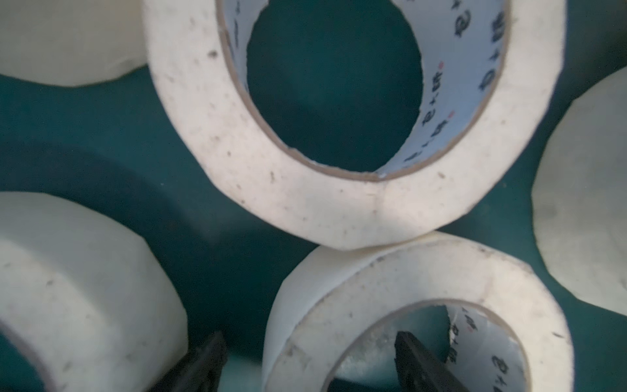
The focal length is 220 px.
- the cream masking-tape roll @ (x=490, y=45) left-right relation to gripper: right
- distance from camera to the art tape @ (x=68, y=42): 0.07m
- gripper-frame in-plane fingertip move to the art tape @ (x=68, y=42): left: 0.08m; up: 0.10m
